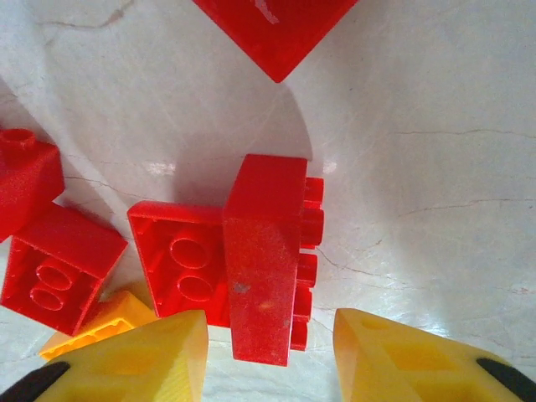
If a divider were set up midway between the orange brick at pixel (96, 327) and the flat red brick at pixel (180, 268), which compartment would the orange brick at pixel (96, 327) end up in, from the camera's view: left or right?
left
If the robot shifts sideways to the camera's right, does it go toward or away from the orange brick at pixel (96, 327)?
away from
